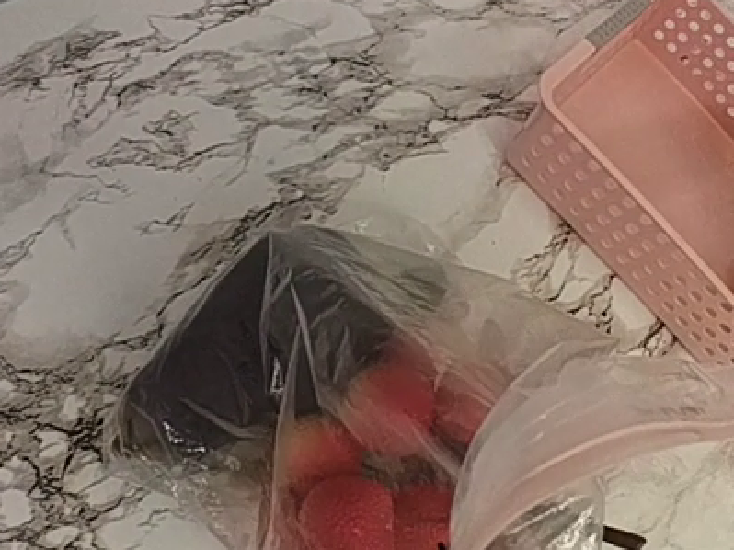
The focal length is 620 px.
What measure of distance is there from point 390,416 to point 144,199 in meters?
0.205

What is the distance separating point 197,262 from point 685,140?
14.83 inches

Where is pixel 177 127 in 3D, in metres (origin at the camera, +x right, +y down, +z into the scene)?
(-0.121, -0.091, 0.375)

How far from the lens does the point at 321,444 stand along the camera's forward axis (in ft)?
0.818

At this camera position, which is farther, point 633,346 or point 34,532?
point 633,346

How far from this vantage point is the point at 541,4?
1.506 feet

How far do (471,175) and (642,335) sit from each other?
6.28 inches

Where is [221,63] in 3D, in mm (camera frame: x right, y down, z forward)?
(-100, -140, 393)

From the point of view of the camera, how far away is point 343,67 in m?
0.407

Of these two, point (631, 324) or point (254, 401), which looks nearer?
point (254, 401)

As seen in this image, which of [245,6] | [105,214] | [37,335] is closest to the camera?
[37,335]

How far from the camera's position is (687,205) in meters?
0.425

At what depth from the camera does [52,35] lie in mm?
377

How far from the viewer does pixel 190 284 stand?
34.9cm

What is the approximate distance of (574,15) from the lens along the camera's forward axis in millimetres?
463

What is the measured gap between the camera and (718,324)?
34.8 centimetres

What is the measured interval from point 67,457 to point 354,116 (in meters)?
0.272

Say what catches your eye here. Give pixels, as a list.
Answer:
- dark eggplant (217,346)
